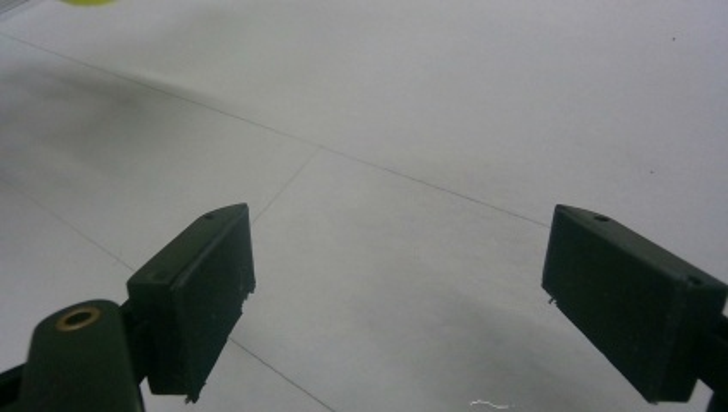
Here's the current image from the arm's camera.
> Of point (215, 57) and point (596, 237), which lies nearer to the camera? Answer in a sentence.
Point (215, 57) and point (596, 237) differ in depth, and the closer of them is point (596, 237).
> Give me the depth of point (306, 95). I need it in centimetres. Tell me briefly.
The picture puts point (306, 95) at a depth of 21.2 cm.
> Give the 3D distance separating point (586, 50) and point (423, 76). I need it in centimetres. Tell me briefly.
The Euclidean distance from point (586, 50) to point (423, 76) measures 9.2 cm.
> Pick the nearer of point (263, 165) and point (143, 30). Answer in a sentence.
When point (263, 165) and point (143, 30) are compared by distance to the camera, the closer is point (263, 165).
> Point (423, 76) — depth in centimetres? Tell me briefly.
From the lens, point (423, 76) is about 21.0 cm away.
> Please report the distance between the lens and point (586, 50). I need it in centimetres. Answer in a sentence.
The distance between the camera and point (586, 50) comes out to 20.7 cm.
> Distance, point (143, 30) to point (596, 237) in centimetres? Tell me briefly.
Point (143, 30) and point (596, 237) are 34.2 cm apart.
